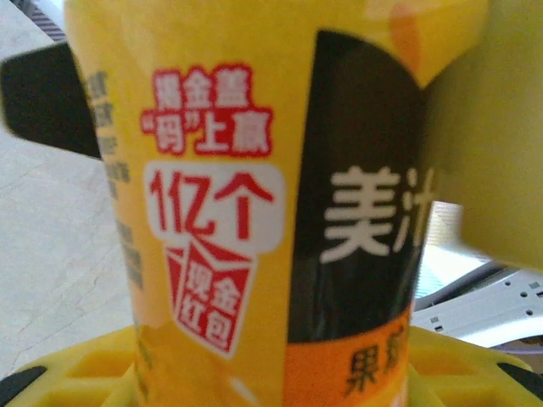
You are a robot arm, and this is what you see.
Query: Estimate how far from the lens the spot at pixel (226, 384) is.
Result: 5.0 centimeters, roughly.
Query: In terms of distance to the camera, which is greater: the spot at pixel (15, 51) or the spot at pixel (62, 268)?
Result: That would be the spot at pixel (15, 51).
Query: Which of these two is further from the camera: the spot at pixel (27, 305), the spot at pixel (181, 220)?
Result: The spot at pixel (27, 305), it's more distant.
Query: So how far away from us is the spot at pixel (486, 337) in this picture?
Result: Approximately 34.2 centimeters.
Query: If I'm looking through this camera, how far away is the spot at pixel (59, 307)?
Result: That's 31.8 centimeters.
